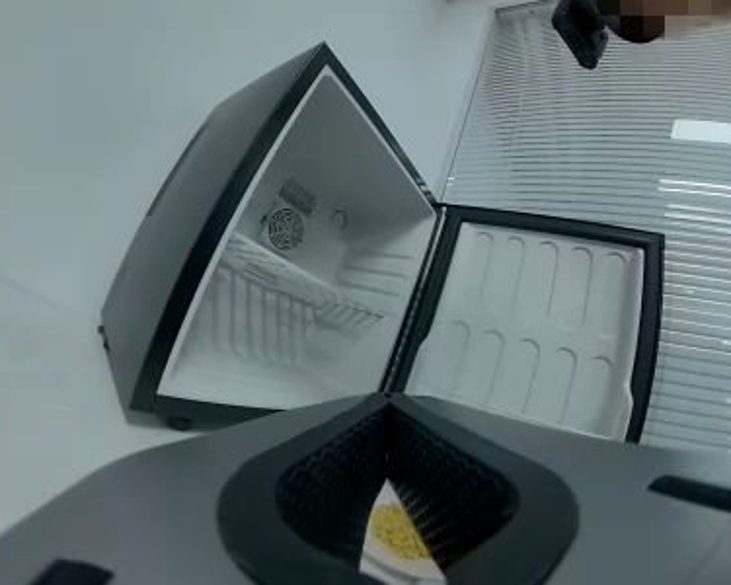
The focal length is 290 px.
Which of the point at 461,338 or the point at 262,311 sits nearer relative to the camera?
the point at 461,338

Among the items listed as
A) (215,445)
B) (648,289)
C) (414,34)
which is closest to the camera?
(215,445)

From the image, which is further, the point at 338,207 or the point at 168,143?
the point at 338,207

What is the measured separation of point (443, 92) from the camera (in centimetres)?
83.5

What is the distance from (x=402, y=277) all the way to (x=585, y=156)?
53.8 cm

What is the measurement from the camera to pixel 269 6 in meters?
0.512

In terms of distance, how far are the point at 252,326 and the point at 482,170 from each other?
26.18 inches

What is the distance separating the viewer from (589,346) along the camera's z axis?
0.400 m

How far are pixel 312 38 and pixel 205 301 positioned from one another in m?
0.730

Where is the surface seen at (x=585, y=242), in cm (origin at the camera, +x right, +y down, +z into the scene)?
(38.8, -7.8, 43.7)

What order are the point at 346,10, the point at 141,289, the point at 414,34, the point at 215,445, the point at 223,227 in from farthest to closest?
the point at 414,34 → the point at 346,10 → the point at 141,289 → the point at 223,227 → the point at 215,445

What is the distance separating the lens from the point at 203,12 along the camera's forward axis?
420mm

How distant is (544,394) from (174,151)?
0.785 meters

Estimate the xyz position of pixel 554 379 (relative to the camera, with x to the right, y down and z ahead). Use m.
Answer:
(0.295, 0.145, 0.414)

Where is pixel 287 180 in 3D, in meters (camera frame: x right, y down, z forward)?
(-0.156, -0.217, 0.541)

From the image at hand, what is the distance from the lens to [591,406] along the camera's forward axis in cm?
37.6

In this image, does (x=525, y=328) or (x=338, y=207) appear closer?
(x=525, y=328)

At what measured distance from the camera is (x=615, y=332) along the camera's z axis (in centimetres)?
38.4

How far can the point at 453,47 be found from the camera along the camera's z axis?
2.938ft

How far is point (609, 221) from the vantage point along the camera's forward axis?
494 mm

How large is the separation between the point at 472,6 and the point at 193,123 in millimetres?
1380

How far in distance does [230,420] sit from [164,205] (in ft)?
1.057

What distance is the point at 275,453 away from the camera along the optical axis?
0.072m
